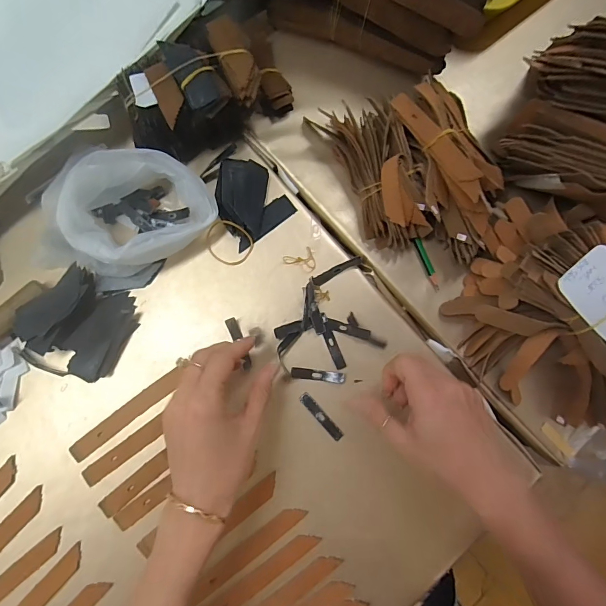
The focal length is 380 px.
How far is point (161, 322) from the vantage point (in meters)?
0.365

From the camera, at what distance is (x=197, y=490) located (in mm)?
259

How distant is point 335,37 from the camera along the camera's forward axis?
39.9 cm

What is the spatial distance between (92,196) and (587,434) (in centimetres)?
51.6

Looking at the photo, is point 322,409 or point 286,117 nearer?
point 322,409

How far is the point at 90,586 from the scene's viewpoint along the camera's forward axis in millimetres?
322

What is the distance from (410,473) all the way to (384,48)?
419 millimetres

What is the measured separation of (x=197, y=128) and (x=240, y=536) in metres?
0.379

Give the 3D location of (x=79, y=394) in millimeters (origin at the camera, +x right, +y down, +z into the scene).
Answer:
(-212, 87, 351)

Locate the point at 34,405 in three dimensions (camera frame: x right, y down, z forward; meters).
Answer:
(-0.251, 0.096, 0.346)

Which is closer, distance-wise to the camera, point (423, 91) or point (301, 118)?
point (423, 91)

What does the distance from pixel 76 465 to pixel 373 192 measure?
0.376 meters

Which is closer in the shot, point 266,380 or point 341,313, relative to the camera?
point 266,380

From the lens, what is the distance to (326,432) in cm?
35.7

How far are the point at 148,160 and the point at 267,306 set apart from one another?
0.172 m

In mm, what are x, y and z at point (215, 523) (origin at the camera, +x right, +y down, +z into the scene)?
(-62, 156, 262)

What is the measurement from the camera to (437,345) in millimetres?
377

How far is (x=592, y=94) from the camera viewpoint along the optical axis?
0.337 m

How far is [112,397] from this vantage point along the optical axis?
0.354 meters

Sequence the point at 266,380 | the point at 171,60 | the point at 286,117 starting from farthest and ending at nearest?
the point at 286,117
the point at 171,60
the point at 266,380

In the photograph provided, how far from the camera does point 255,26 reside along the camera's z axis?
15.94 inches

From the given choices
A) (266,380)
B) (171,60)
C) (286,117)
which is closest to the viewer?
(266,380)

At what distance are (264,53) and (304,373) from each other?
343 mm
